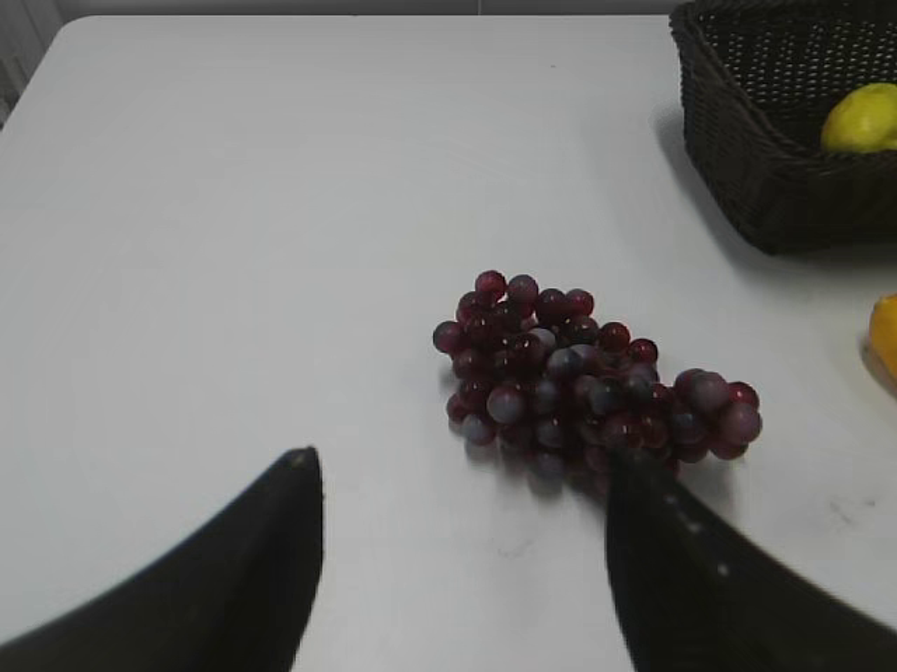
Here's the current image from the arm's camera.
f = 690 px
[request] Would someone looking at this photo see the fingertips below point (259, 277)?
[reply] yes
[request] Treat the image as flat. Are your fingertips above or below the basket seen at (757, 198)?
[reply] below
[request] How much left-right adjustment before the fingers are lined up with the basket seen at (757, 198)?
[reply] right by 192 mm
